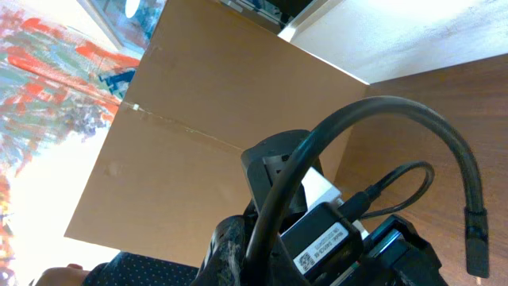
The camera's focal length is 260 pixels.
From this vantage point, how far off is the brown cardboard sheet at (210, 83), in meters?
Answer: 0.817 meters.
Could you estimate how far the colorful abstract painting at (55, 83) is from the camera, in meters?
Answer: 2.271 meters.
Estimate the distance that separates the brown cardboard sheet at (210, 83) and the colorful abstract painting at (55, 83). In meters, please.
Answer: 2.198 meters.
